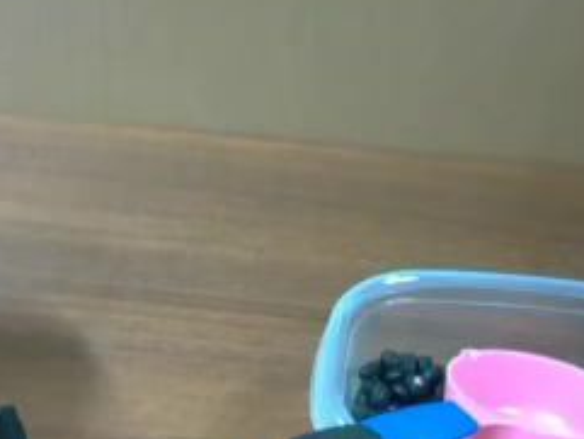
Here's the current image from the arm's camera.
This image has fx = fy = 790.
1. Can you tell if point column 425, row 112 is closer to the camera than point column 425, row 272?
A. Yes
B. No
B
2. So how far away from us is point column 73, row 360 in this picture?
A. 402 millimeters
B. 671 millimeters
A
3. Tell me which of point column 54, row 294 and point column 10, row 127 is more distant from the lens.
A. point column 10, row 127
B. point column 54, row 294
A
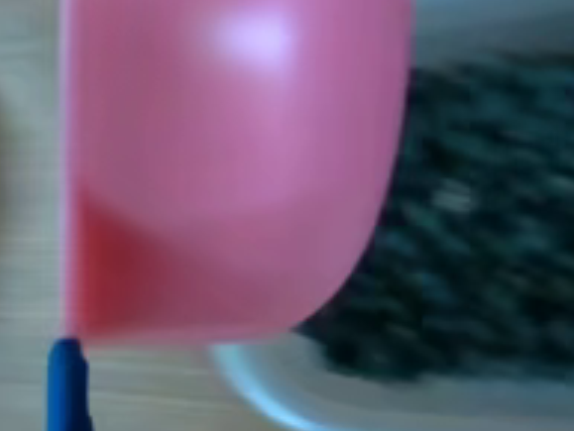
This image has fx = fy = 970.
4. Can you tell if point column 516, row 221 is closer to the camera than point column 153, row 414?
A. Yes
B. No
A
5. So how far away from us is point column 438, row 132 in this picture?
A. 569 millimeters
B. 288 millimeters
B
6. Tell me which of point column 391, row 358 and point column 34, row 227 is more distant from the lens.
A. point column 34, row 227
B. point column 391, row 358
A
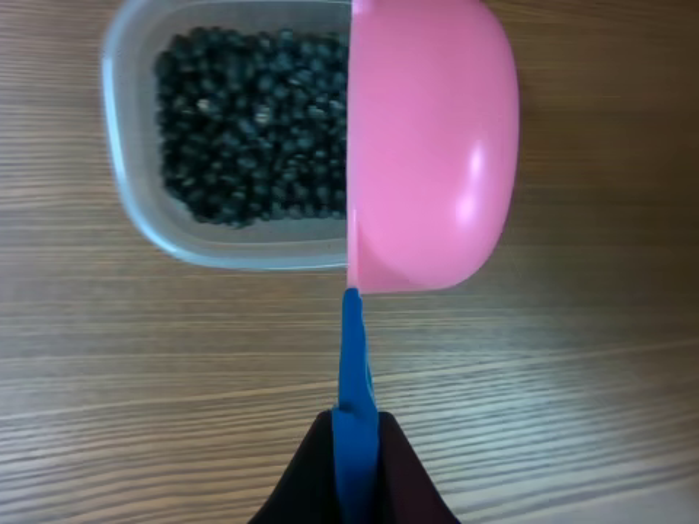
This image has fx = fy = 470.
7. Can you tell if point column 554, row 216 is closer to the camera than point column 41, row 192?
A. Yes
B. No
B
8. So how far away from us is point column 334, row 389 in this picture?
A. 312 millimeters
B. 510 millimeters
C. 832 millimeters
A
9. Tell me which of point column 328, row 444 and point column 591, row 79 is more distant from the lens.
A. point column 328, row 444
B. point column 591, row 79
B
